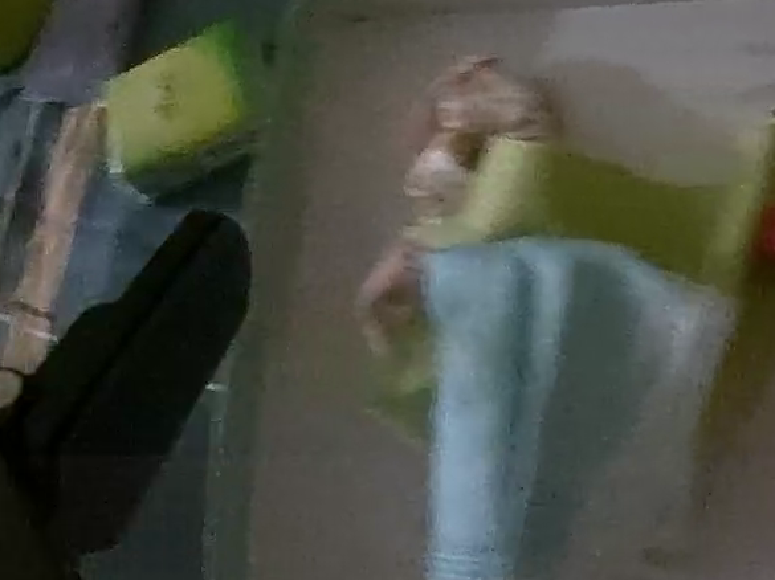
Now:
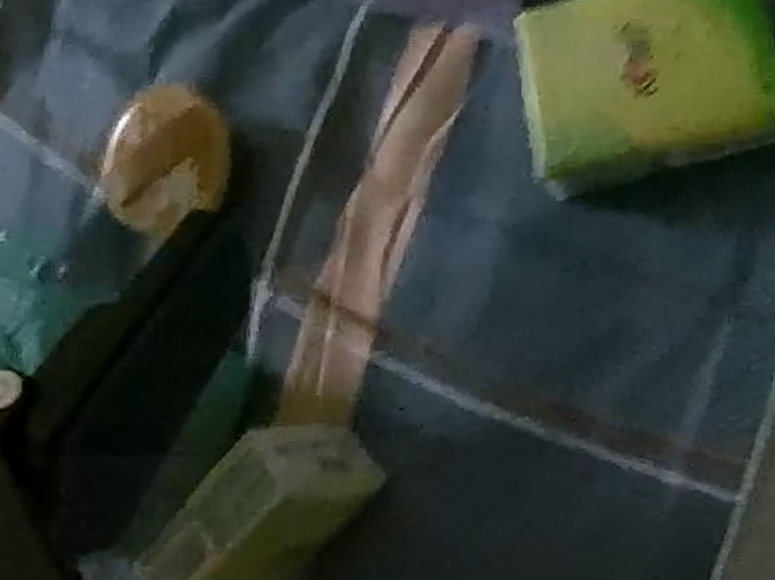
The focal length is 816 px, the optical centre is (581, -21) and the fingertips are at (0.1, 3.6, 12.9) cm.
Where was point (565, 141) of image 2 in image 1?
[126, 159]
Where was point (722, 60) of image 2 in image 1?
[216, 87]
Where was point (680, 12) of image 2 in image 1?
[193, 61]
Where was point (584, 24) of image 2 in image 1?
[140, 81]
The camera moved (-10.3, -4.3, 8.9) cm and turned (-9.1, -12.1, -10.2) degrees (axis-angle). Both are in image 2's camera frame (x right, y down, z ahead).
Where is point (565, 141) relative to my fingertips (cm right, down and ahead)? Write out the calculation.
Match in image 1: (126, 159)
Lens distortion: too large to triangulate
Depth by eye ≈ 19.3 cm
Right of the camera = (x − centre x) × depth / focal length = (565 − 581) × 19.3 / 816 = -0.4 cm
Down from the camera = (y − centre y) × depth / focal length = (141 − (-21)) × 19.3 / 816 = 3.8 cm
Offset = (right, down, depth) − fingertips = (-0.4, 3.8, 19.3) − (0.1, 3.6, 12.9) = (-0.5, 0.2, 6.4) cm
If I closed now, would that point be between the fingertips? no
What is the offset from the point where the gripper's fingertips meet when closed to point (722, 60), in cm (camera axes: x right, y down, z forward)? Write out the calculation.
Match in image 1: (216, 87)
Lens distortion: too large to triangulate
Depth by eye ≈ 19.3 cm
Right of the camera = (x − centre x) × depth / focal length = (722 − 581) × 19.3 / 816 = 3.3 cm
Down from the camera = (y − centre y) × depth / focal length = (60 − (-21)) × 19.3 / 816 = 1.9 cm
Offset = (right, down, depth) − fingertips = (3.3, 1.9, 19.3) − (0.1, 3.6, 12.9) = (3.2, -1.7, 6.4) cm
If I closed now, would that point be between the fingertips? no
